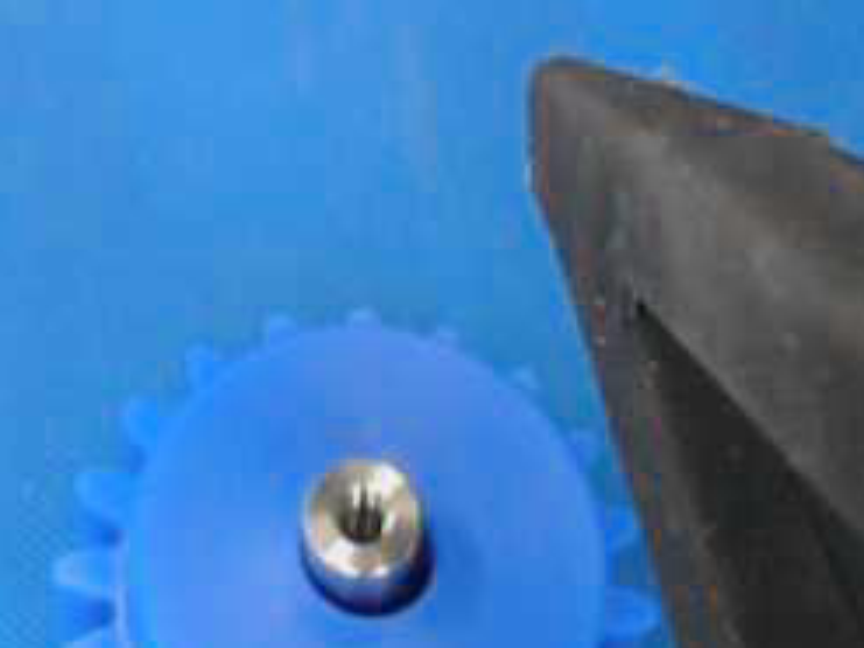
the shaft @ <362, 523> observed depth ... 0.22 m
